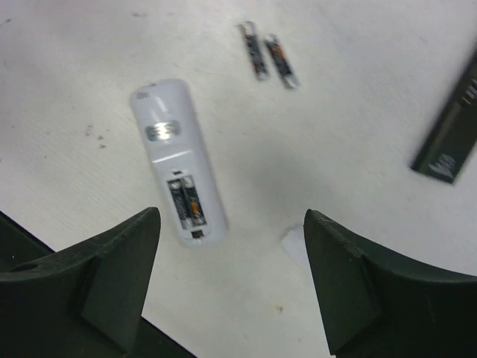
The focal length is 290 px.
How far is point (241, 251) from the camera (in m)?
0.277
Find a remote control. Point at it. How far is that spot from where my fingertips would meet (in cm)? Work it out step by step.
Where the fingertips would meet: pixel (231, 215), depth: about 14.9 cm
Remote control: pixel (175, 142), depth: about 22.6 cm
Ahead = object depth - fingertip depth = 22.6 - 14.9 = 7.7 cm
Right of the fingertips: about -4.4 cm
Down from the fingertips: about -4.6 cm
Straight-line distance = sqrt(ahead^2 + right^2 + down^2) = sqrt(7.7^2 + (-4.4)^2 + (-4.6)^2) = 10.0 cm
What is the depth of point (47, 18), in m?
0.221
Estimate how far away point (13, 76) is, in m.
0.233
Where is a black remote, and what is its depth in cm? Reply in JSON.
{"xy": [452, 142], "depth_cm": 23.5}
